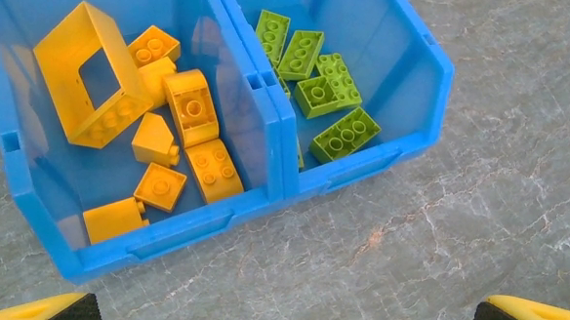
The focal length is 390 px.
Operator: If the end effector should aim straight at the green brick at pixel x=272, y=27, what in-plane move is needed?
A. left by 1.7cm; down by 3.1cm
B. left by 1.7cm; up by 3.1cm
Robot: B.
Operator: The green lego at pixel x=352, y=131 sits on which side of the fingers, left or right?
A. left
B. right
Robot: B.
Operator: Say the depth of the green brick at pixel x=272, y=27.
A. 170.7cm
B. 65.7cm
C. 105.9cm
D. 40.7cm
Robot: D.
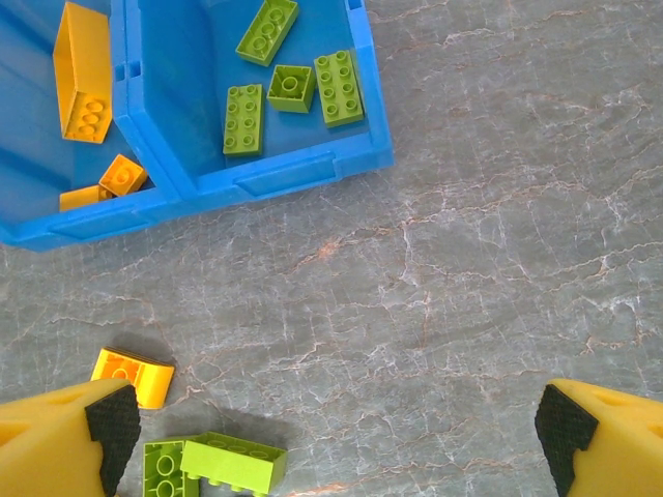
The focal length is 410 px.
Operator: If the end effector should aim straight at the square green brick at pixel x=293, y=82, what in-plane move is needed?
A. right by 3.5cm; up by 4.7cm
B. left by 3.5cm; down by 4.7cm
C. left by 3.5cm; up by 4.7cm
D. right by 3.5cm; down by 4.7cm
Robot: C.
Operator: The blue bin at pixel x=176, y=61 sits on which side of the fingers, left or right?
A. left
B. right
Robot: A.
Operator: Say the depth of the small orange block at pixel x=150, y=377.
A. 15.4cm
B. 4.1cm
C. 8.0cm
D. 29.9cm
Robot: D.
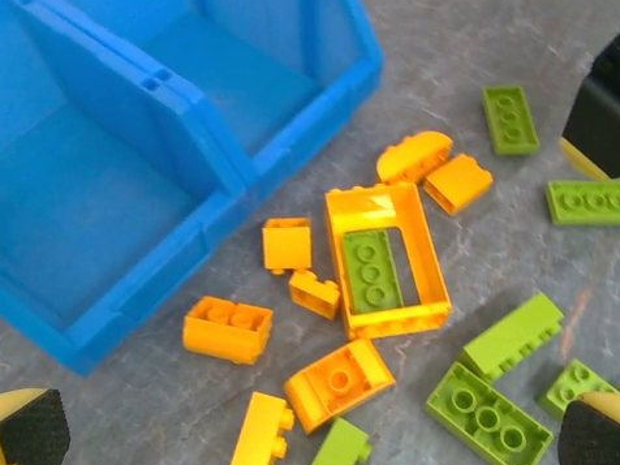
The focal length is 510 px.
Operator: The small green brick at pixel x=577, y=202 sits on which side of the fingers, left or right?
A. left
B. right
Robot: B.
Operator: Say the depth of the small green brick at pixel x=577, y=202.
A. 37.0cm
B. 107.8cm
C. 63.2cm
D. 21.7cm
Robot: A.
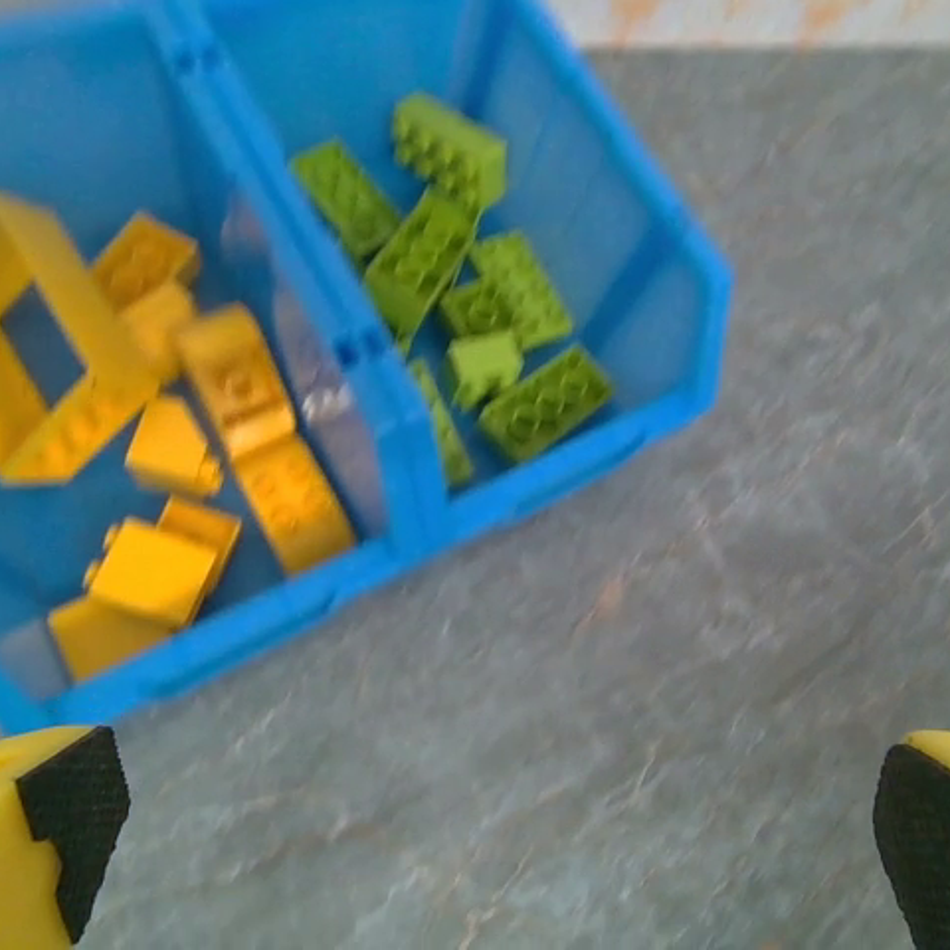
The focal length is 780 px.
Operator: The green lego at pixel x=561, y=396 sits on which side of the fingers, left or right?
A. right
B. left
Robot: A.
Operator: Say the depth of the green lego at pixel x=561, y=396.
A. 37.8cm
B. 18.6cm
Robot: A.
